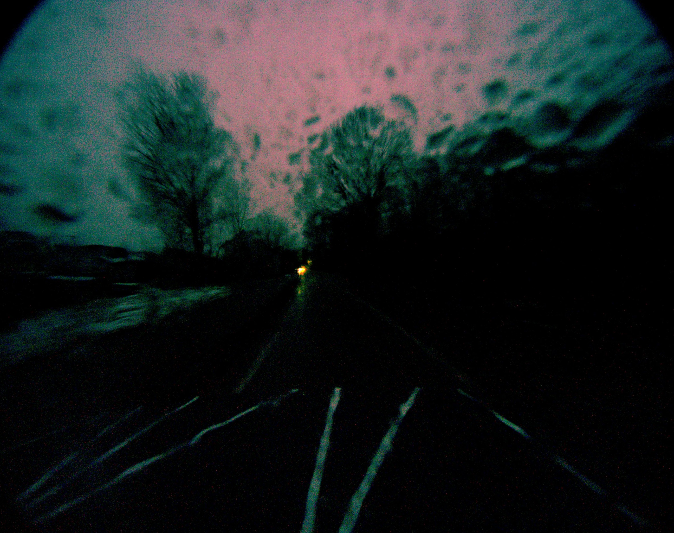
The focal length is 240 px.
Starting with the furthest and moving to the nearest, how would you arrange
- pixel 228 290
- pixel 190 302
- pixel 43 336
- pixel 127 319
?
pixel 228 290 → pixel 190 302 → pixel 127 319 → pixel 43 336

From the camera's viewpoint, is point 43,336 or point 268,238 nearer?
point 43,336

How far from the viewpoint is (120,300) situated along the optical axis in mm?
10187

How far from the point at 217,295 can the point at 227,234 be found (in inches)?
1308

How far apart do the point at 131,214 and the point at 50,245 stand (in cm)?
3095

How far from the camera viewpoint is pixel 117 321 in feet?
23.2

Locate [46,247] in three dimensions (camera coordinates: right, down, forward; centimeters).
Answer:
(-4343, -321, 3525)

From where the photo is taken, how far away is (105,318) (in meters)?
7.24

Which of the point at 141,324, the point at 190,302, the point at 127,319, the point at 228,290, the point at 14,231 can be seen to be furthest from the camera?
the point at 14,231

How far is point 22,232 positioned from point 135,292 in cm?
3247

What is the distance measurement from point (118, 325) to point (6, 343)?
2048 millimetres

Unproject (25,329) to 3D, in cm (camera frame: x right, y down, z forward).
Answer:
(-769, 146, 581)

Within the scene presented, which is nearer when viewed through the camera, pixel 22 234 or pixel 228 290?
pixel 228 290

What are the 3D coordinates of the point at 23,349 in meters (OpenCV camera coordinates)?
(-6.19, 1.58, 4.66)

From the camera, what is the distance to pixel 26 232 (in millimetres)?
32757

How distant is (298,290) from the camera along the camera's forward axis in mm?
17613

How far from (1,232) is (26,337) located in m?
46.5

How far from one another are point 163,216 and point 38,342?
16.8m

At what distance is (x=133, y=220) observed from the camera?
19.3 m

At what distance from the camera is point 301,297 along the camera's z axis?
44.0ft

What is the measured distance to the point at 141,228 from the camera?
16.2m

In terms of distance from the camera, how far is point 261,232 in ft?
148
